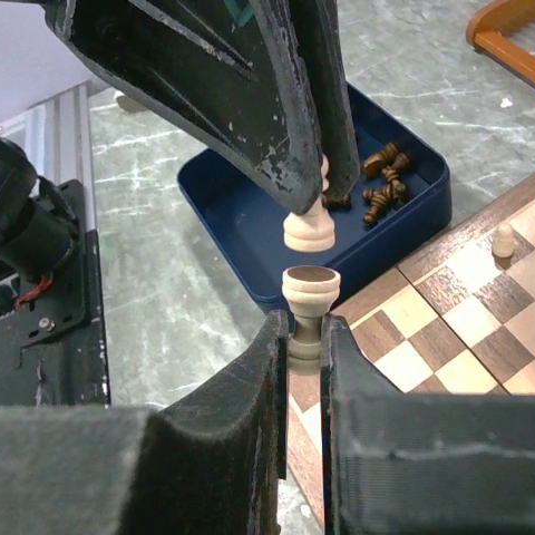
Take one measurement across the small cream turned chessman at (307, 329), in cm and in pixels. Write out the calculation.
Real size ≈ 3.1 cm
Edges: (303, 374), (313, 266)
Size in pixels = √((313 − 303)² + (374 − 266)²) = 108 px
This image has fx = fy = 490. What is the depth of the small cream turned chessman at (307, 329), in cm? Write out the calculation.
Distance = focal length × real size / size in pixels = 490 × 3.1 / 108 = 14.1 cm
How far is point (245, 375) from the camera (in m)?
0.095
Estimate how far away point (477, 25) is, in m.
0.487
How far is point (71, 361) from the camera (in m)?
0.431
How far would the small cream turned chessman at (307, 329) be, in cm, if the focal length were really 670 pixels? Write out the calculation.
Distance = focal length × real size / size in pixels = 670 × 3.1 / 108 = 19.2 cm
